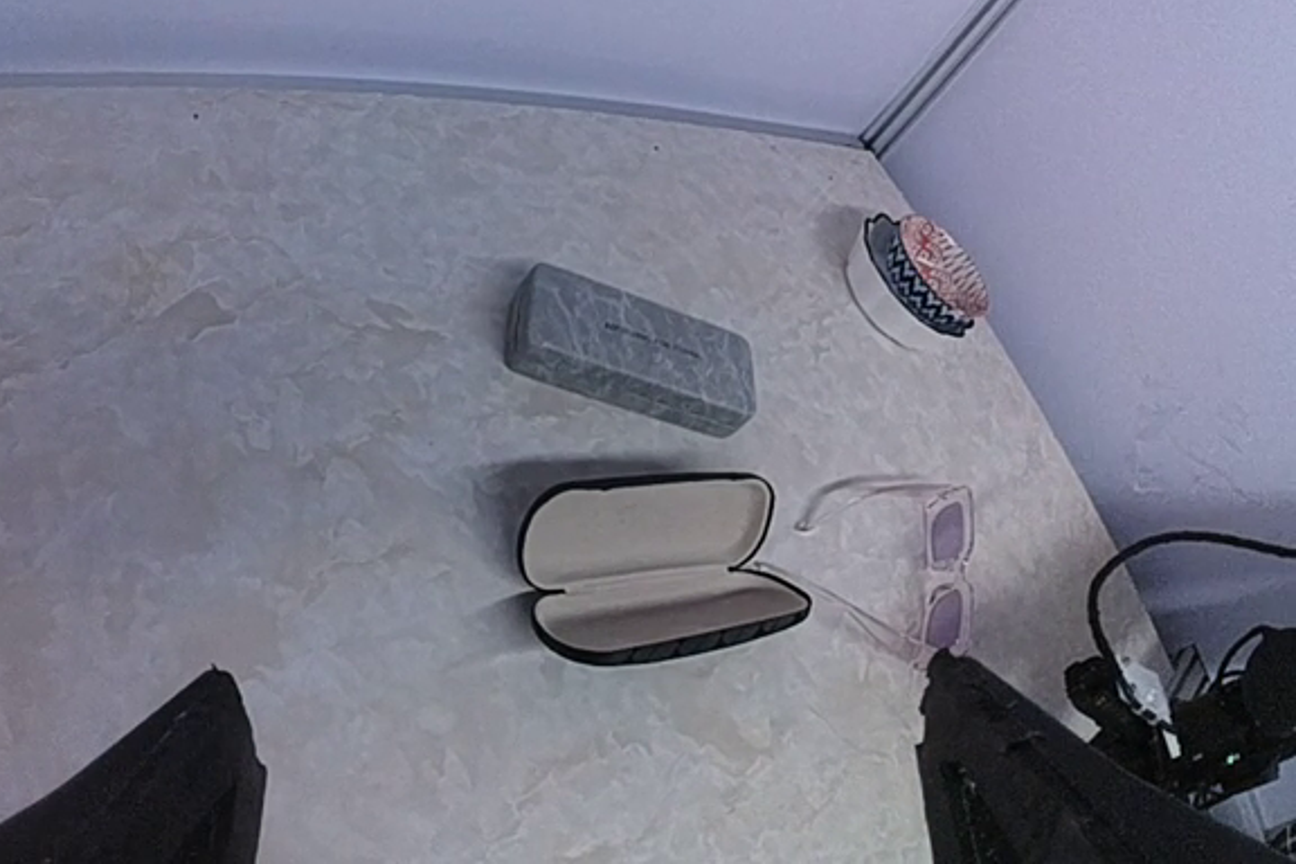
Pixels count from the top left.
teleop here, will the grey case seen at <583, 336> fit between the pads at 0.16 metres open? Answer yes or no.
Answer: Yes
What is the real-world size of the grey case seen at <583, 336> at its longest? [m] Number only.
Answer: 0.166
